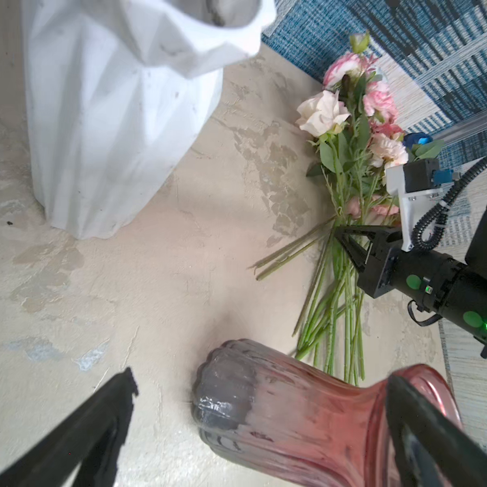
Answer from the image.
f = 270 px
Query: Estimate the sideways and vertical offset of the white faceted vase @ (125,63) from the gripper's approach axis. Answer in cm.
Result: left by 4.2 centimetres, up by 9.5 centimetres
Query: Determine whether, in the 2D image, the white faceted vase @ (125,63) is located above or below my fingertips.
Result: above
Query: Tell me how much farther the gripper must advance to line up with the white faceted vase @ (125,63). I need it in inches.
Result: approx. 1.6 inches
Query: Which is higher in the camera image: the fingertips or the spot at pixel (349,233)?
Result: the spot at pixel (349,233)
